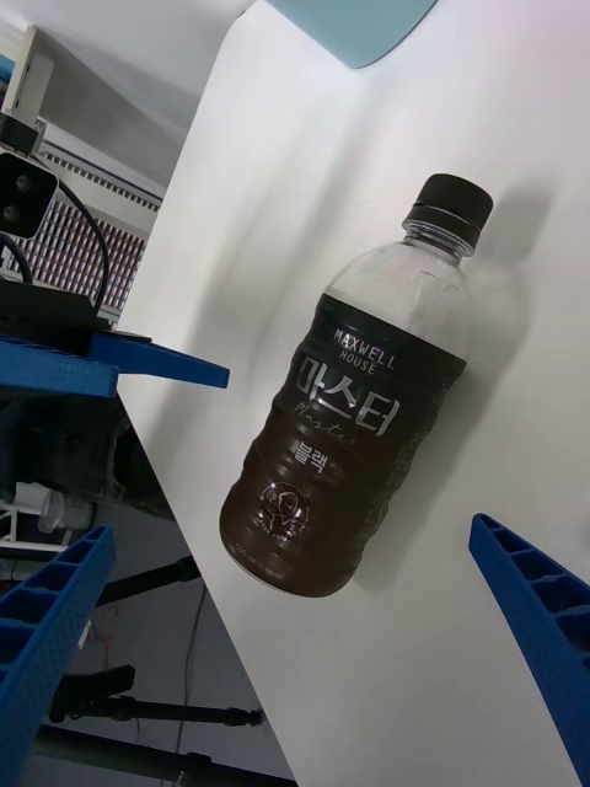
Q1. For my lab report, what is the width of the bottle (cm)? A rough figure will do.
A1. approx. 7 cm

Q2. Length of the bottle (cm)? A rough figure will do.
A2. approx. 18 cm

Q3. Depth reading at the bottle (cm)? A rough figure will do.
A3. approx. 18 cm

